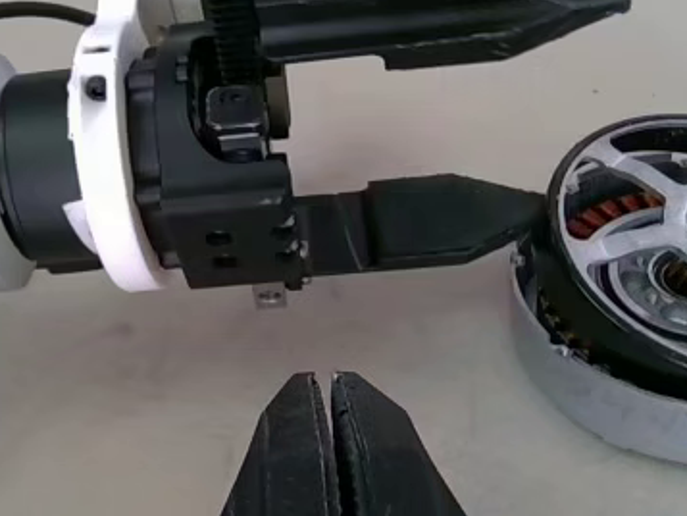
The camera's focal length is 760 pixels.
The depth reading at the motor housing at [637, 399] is 18.6 cm.
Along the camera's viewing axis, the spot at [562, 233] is 20.1 cm out.
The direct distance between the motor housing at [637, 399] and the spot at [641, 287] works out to 2.8 cm.
